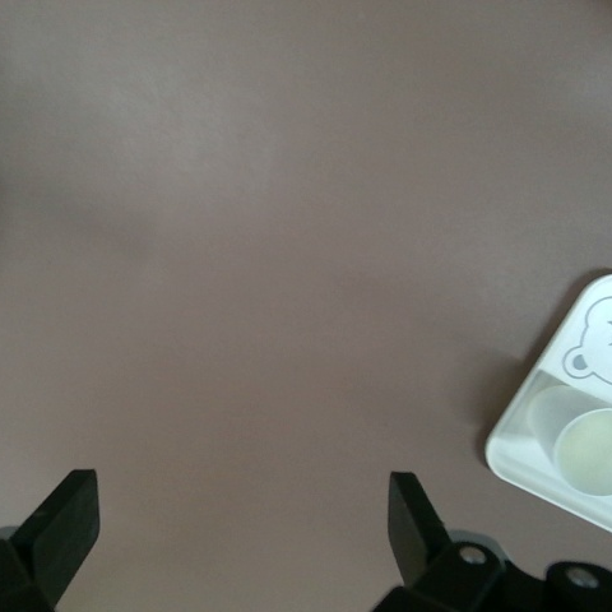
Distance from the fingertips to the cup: 0.358 meters.
